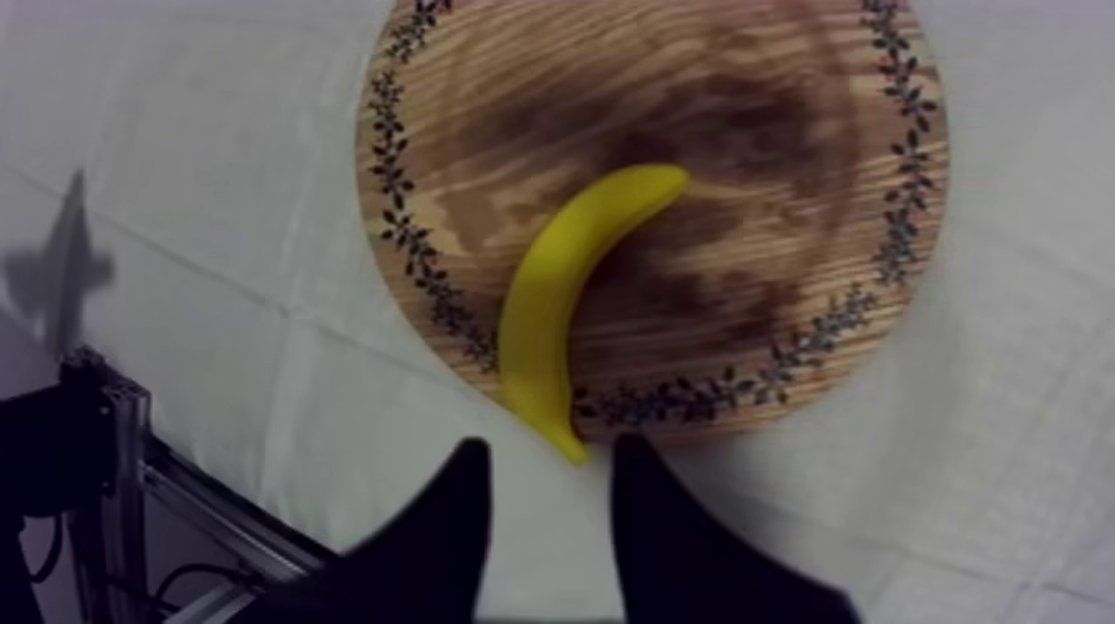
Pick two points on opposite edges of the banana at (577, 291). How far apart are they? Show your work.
True size: about 12.6 cm
Edge pixels: (529, 424), (622, 170)
Size in pixels = sqrt((622 - 529)^2 + (424 - 170)^2) = 270 px
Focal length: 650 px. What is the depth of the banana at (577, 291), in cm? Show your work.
Depth = focal length * true size / size in pixels = 650 * 12.6 / 270 = 30.3 cm
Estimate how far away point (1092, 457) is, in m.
0.273
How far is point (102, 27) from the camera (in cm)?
39.7
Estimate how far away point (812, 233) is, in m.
0.294
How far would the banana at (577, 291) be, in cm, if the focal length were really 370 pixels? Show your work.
Depth = focal length * true size / size in pixels = 370 * 12.6 / 270 = 17.3 cm
